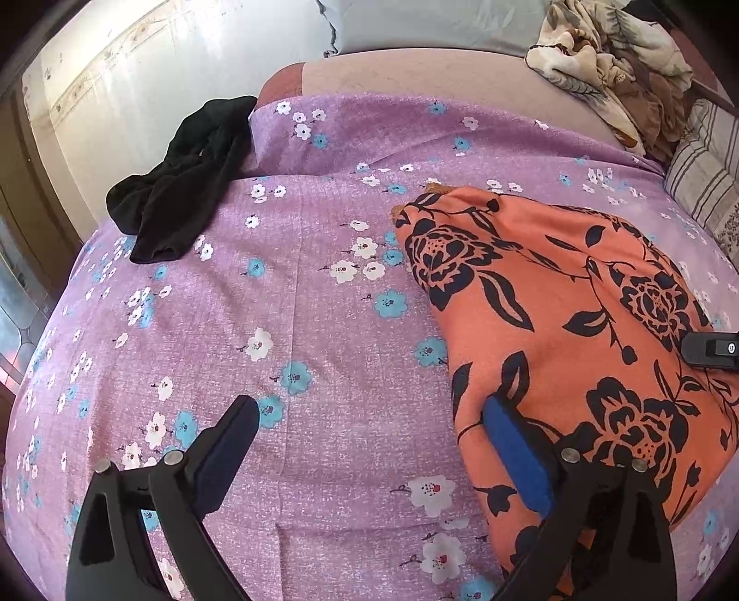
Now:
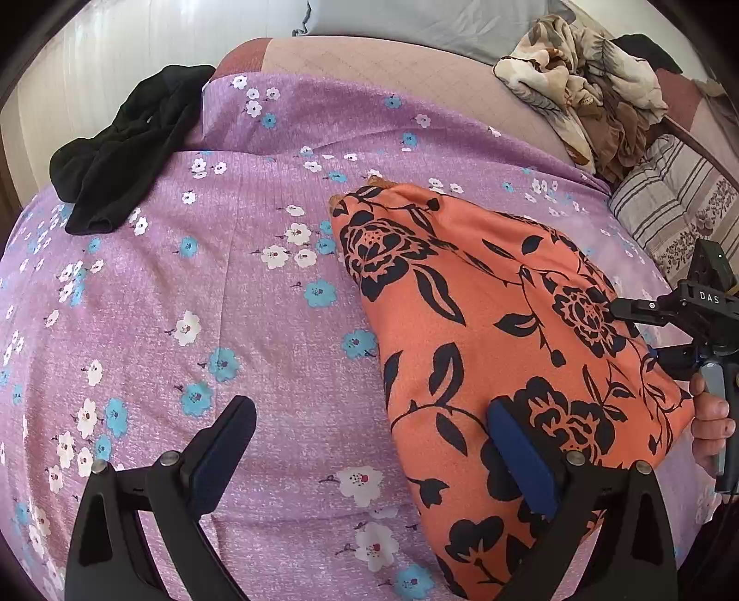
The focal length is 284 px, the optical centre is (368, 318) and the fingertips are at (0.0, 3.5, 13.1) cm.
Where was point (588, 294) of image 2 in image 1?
[656, 281]
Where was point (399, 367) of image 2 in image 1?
[469, 377]
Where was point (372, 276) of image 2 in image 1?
[438, 285]
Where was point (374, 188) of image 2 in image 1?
[433, 194]
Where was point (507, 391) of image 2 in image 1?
[578, 393]
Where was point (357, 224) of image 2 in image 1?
[420, 233]
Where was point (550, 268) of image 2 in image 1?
[616, 258]
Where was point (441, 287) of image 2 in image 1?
[507, 292]
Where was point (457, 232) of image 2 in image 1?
[520, 230]
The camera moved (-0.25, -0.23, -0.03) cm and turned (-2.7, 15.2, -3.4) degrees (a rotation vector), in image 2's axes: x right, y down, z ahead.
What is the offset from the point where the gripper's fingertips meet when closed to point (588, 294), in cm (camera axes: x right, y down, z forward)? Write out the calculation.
Same point in image 1: (656, 281)
Lens distortion: too large to triangulate
Depth ~ 17.0 cm
Right of the camera ~ 17.0 cm
Down from the camera ~ -1.8 cm
Offset = (right, down, depth) - fingertips = (17.0, -1.8, 17.0) - (0.0, 3.5, 13.1) = (17.0, -5.3, 3.9) cm
Is that point where the fingertips would close? no
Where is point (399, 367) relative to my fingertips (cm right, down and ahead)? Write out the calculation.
Same point in image 1: (469, 377)
Lens distortion: too large to triangulate
Depth ~ 12.1 cm
Right of the camera = (x - centre x) * depth / focal length = (399 - 368) * 12.1 / 284 = 1.3 cm
Down from the camera = (y - centre y) * depth / focal length = (367 - 318) * 12.1 / 284 = 2.1 cm
Offset = (right, down, depth) - fingertips = (1.3, 2.1, 12.1) - (0.0, 3.5, 13.1) = (1.3, -1.4, -1.0) cm
Is that point where the fingertips would close? maybe
